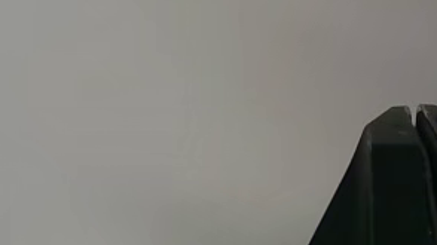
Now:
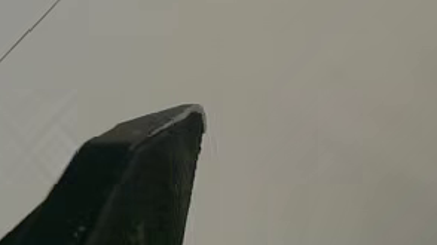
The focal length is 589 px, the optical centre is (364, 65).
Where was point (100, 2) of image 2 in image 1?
out of view
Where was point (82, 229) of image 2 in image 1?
on the gripper
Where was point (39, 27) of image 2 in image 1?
out of view
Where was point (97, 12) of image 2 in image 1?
out of view
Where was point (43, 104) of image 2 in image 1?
out of view
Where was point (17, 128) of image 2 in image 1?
out of view
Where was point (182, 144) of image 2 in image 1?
on the gripper
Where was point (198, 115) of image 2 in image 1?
on the gripper
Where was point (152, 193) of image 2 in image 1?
on the gripper
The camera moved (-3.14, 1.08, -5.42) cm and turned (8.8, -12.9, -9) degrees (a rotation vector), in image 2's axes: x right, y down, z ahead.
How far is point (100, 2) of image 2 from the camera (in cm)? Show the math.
Same point in image 1: out of view, so can't triangulate
Depth by eye ≈ 26.9 cm
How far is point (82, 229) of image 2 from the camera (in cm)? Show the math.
Same point in image 1: it moves with the camera, so can't triangulate
Depth by eye ≈ 6.0 cm
